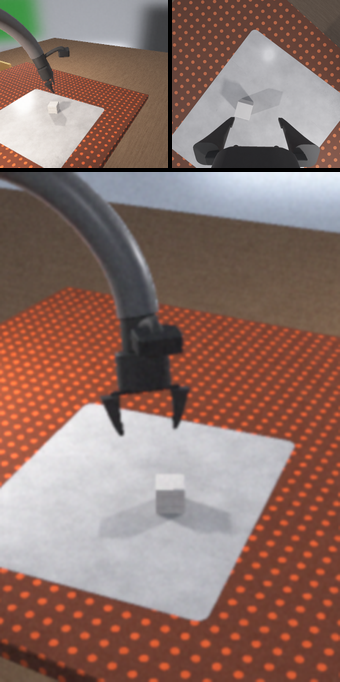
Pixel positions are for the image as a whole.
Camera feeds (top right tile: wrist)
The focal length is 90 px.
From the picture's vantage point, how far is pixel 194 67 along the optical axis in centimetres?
27.5

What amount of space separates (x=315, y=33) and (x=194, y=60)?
1.222 feet

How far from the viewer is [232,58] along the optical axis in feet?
0.90

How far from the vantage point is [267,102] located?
0.892ft

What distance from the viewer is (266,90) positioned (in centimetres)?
27.2

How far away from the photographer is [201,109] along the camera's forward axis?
27.4 cm

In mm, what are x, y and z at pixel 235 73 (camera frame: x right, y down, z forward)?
(-61, -33, 273)

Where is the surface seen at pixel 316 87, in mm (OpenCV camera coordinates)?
(183, 9, 271)

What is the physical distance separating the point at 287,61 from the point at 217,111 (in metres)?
0.26

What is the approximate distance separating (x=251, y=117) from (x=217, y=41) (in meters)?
0.25

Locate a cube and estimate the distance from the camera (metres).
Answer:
[244,109], 0.232 metres

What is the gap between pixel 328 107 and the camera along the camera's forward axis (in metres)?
0.27

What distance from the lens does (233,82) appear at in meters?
0.27

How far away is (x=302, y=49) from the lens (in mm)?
272

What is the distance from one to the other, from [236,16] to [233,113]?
29.3cm
